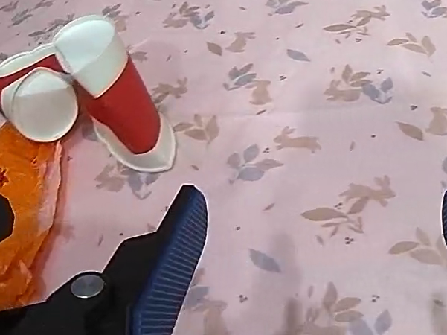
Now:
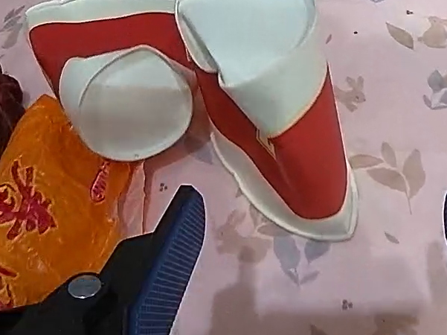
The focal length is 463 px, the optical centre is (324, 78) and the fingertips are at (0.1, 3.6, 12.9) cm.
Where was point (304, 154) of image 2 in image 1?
[123, 113]
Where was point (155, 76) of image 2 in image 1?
[50, 84]
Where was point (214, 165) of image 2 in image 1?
[96, 140]
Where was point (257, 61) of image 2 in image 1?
[83, 60]
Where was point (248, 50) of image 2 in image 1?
[79, 57]
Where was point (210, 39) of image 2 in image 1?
[64, 54]
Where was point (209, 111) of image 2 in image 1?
[81, 102]
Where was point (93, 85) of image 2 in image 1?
[16, 97]
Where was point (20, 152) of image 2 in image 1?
out of view
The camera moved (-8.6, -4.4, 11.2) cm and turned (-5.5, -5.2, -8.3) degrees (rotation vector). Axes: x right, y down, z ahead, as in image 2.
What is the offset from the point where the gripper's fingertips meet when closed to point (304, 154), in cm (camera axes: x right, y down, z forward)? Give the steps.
Match in image 1: (123, 113)
Lens distortion: too large to triangulate
Depth by eye: about 13.6 cm
Right of the camera = (x - centre x) * depth / focal length = (304 - 324) * 13.6 / 463 = -0.6 cm
Down from the camera = (y - centre y) * depth / focal length = (154 - 78) * 13.6 / 463 = 2.2 cm
Offset = (right, down, depth) - fingertips = (-0.6, 2.2, 13.6) - (0.1, 3.6, 12.9) = (-0.7, -1.4, 0.7) cm
Would the fingertips close on that exact spot? maybe
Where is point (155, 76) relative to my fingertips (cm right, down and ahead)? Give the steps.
Match in image 1: (50, 84)
Lens distortion: too large to triangulate
Depth by eye: about 16.9 cm
Right of the camera: about -6.5 cm
Down from the camera: about -0.1 cm
Offset = (right, down, depth) - fingertips = (-6.5, -0.1, 16.9) - (0.1, 3.6, 12.9) = (-6.6, -3.7, 4.0) cm
Would the fingertips close on that exact spot? no
